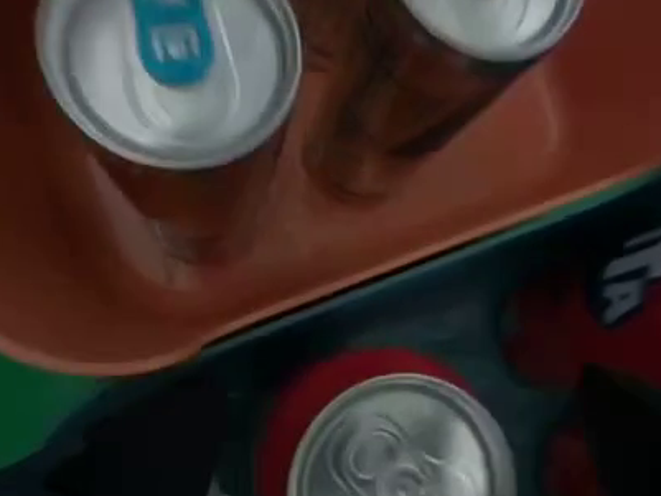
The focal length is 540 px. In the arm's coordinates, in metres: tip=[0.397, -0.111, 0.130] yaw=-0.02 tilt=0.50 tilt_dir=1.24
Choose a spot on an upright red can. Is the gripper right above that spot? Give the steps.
Upright red can: pixel (381, 472)
Spot straight below the gripper: (368, 377)
Error right in the picture ≈ 0.003 m
Error up in the picture ≈ -0.023 m
Picture right, in the arm's axes = (cos(yaw), sin(yaw)) = (cos(-0.02), sin(-0.02)) = (1.000, -0.020)
Picture up, in the arm's axes = (-sin(yaw), cos(yaw)) = (0.020, 1.000)
Move = error right × picture right + error up × picture up = 0.003 × (1.000, -0.020) + (-0.023) × (0.020, 1.000) = (0.003, -0.023) m
New position = tip + move = (0.397, -0.111) + (0.003, -0.023) = (0.400, -0.134) m
Length of the move = √(0.003² + (-0.023)²) = 0.023 m
Lined up (within 0.02 m)? 0.023 ≥ 0.02, so no
